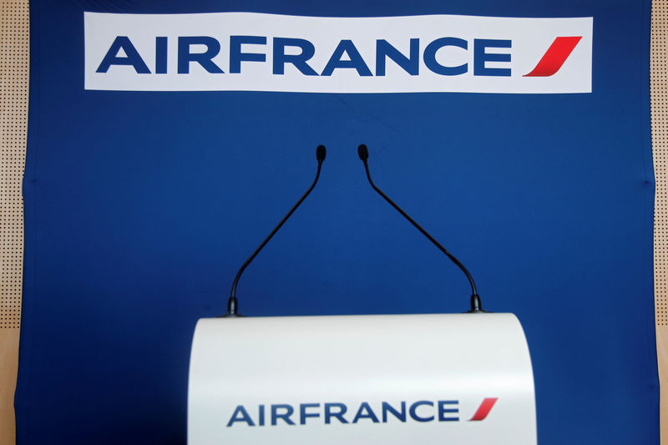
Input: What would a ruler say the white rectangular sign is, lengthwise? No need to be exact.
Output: 1.4 m
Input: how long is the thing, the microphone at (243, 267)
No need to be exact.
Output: 0.4 m
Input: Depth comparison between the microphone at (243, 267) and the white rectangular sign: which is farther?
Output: the white rectangular sign
